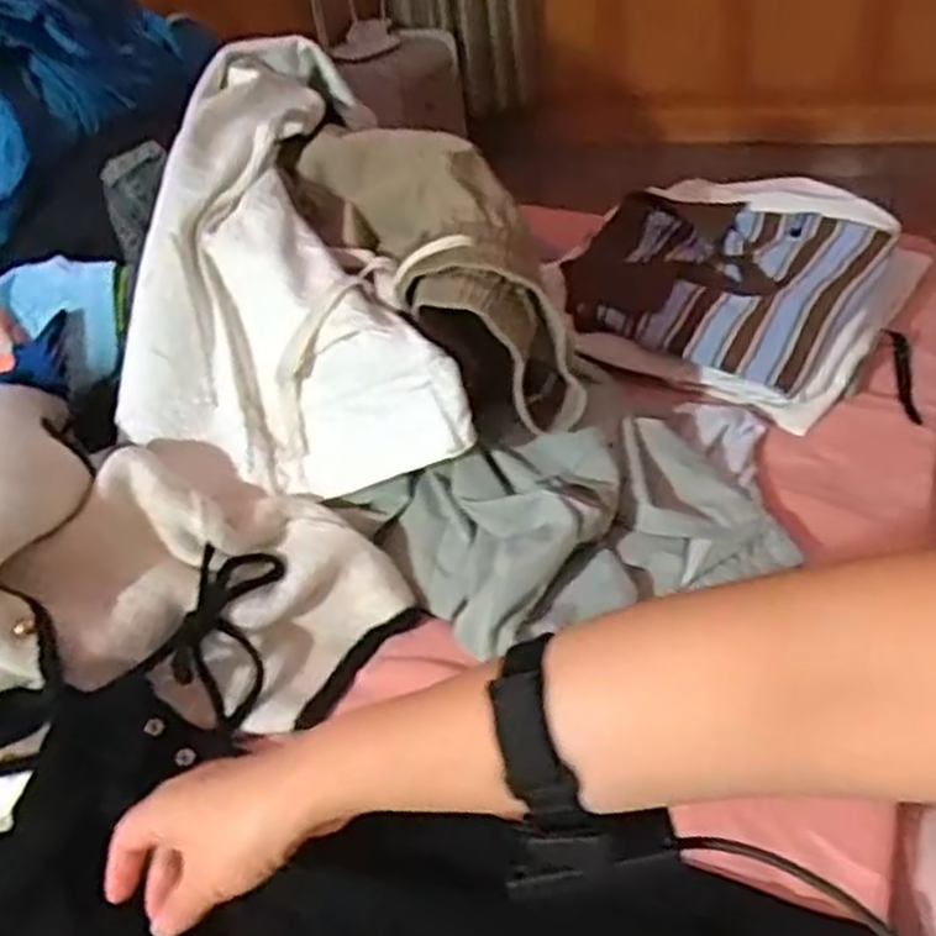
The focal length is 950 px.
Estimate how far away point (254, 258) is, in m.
0.712
